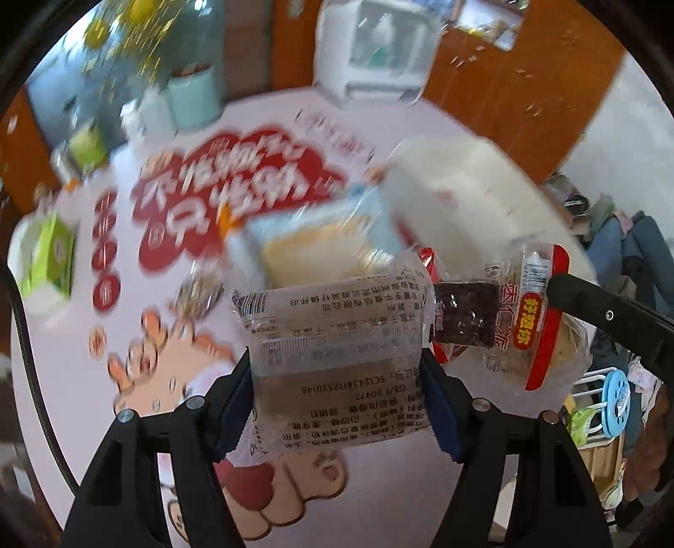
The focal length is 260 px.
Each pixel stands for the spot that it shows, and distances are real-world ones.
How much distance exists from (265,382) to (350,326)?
40mm

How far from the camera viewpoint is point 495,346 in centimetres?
13.2

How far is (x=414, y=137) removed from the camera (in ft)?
1.561

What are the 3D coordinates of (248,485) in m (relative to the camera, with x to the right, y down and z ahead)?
(-0.082, 0.189, 0.181)

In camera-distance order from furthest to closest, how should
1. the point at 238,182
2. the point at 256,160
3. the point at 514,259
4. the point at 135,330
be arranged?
the point at 256,160
the point at 238,182
the point at 135,330
the point at 514,259

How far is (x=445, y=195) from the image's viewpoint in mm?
389

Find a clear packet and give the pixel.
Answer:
(337, 358)

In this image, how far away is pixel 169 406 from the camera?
20.3 centimetres

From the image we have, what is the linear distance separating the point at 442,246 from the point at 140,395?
15.04 inches

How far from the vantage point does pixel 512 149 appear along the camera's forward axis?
1.329 m

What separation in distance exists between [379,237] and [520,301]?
0.160 metres

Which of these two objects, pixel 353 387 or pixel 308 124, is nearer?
pixel 353 387

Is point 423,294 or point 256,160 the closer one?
point 423,294

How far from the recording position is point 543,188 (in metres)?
1.119

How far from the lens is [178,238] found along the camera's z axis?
29.2 centimetres

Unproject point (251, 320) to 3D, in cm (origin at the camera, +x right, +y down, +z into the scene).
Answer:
(-3.3, 1.4, 9.8)

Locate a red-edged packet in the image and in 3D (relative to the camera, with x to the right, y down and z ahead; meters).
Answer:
(505, 321), at (0.098, 0.020, 0.125)

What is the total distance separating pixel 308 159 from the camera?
1.274ft

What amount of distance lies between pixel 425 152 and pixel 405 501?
1.470 feet
